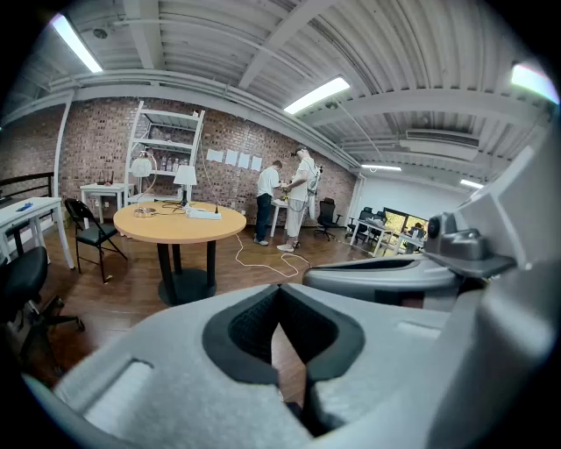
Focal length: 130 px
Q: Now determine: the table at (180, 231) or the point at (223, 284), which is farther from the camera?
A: the point at (223, 284)
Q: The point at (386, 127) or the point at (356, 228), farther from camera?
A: the point at (356, 228)
